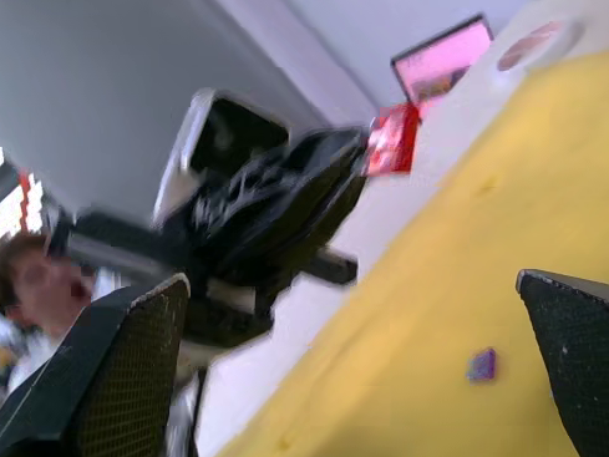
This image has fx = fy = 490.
Of the surface at (354, 182) and the surface at (128, 234), the one sitting further away is the surface at (128, 234).
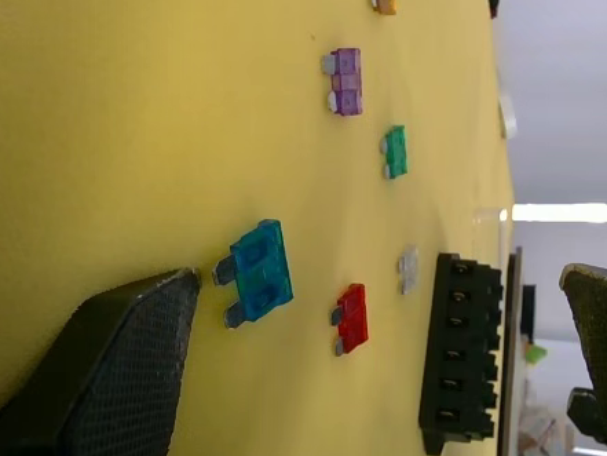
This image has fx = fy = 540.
Of the surface at (174, 288) and the surface at (335, 90), the one sitting further away is the surface at (335, 90).
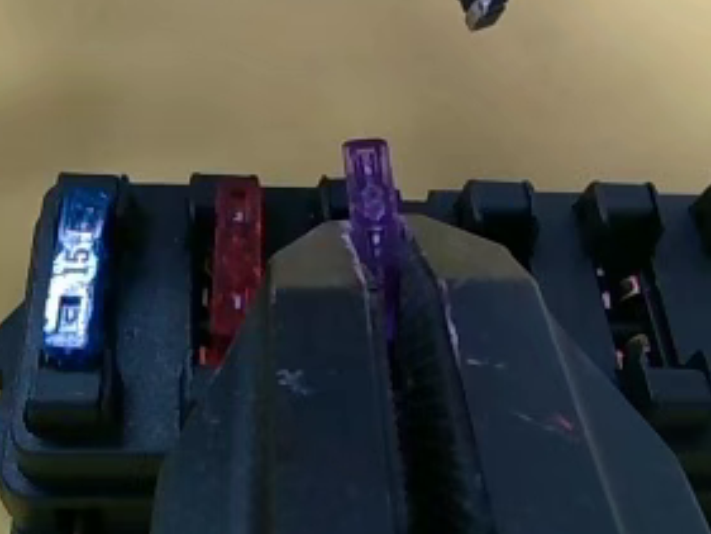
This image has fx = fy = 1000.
Of the surface at (97, 117) and the surface at (406, 277), the one sitting further away is the surface at (97, 117).
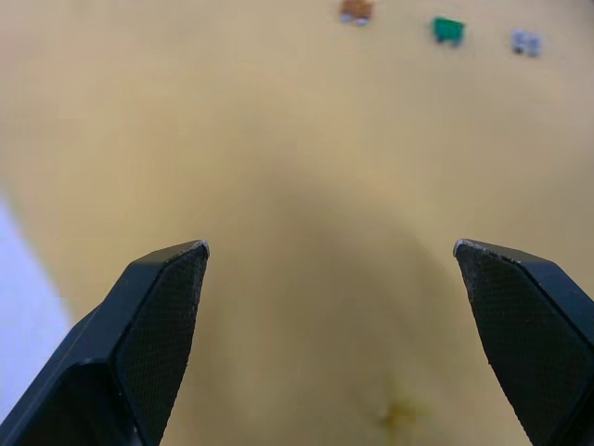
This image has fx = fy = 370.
Of the surface at (529, 46) and the surface at (135, 282), the one sitting further away is the surface at (529, 46).
